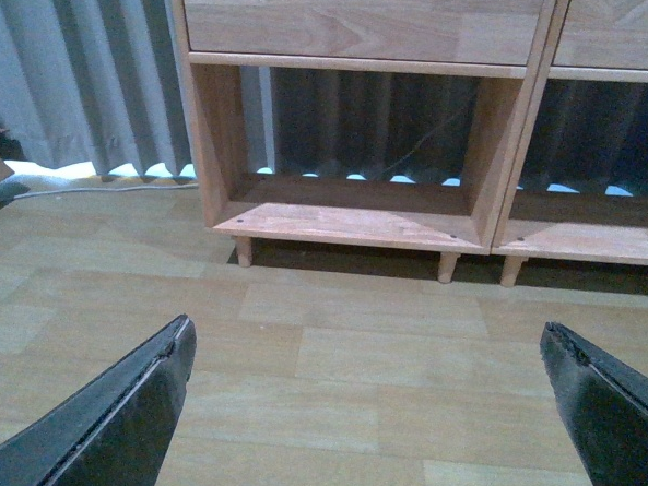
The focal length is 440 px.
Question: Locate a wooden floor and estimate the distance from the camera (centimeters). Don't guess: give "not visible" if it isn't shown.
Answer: (340, 412), 69.0 cm

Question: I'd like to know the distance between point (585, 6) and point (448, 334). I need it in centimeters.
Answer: 58.2 cm.

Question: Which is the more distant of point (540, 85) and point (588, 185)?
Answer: Point (588, 185).

